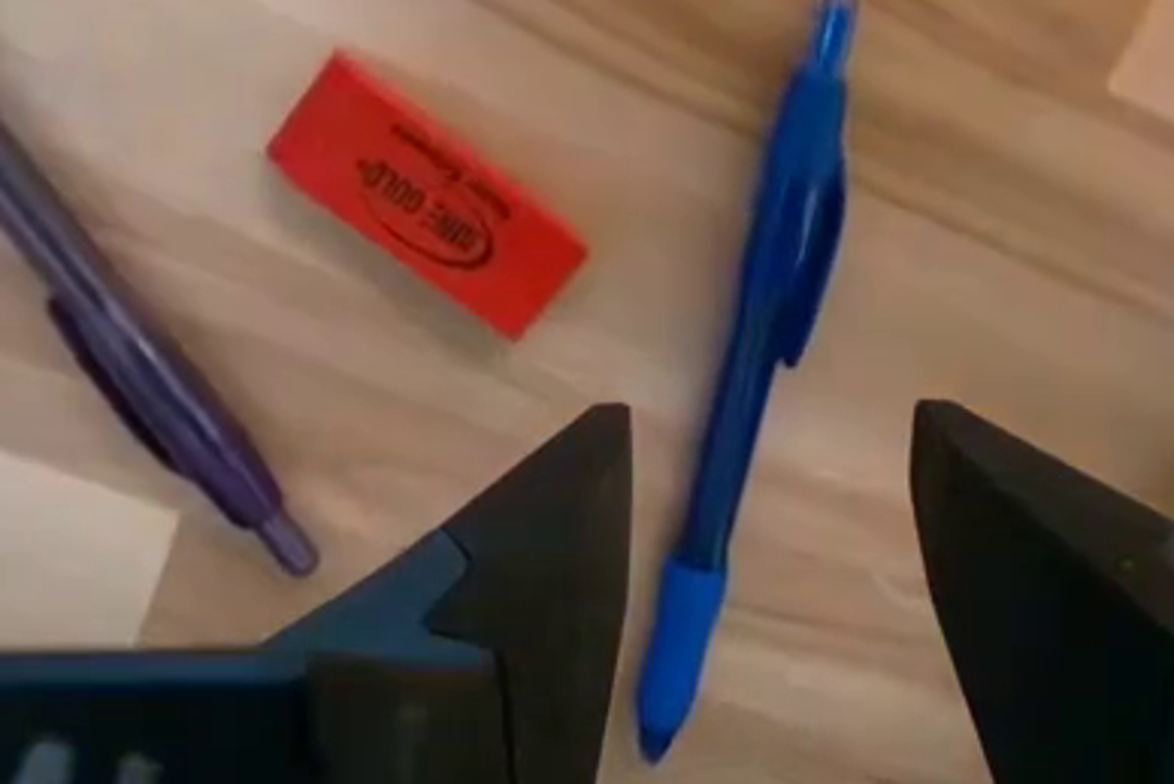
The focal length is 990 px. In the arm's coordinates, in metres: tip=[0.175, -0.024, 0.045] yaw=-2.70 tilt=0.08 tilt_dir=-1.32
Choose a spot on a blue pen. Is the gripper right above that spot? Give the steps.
Blue pen: pixel (803, 180)
Going straight down, the gripper lands at: (750, 294)
Gap right in the image ≈ 0.008 m
Gap up in the image ≈ 0.019 m
Image right, in the arm's axes = (cos(yaw), sin(yaw)) = (cos(-2.70), sin(-2.70)) = (-0.904, -0.427)
Image up, in the arm's axes = (-sin(yaw), cos(yaw)) = (0.427, -0.904)
Move = gap right · image right + gap up · image up = 0.008 · (-0.904, -0.427) + 0.019 · (0.427, -0.904) = (0.001, -0.021) m
Goal = tip + move = (0.175, -0.024) + (0.001, -0.021) = (0.176, -0.045) m
Distance to move = √(0.001² + (-0.021)²) = 0.021 m
Lined up (within 0.02 m)? 0.021 ≥ 0.02, so no
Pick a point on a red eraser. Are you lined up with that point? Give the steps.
Red eraser: pixel (358, 149)
Going straight down, the gripper lands at: (750, 294)
Gap right in the image ≈ -0.061 m
Gap up in the image ≈ 0.025 m
Image right, in the arm's axes = (cos(yaw), sin(yaw)) = (cos(-2.70), sin(-2.70)) = (-0.904, -0.427)
Image up, in the arm's axes = (-sin(yaw), cos(yaw)) = (0.427, -0.904)
Move = gap right · image right + gap up · image up = -0.061 · (-0.904, -0.427) + 0.025 · (0.427, -0.904) = (0.066, 0.003) m
Goal = tip + move = (0.175, -0.024) + (0.066, 0.003) = (0.241, -0.021) m
Distance to move = √(0.066² + 0.003²) = 0.066 m
Lined up (within 0.02 m)? 0.066 ≥ 0.02, so no
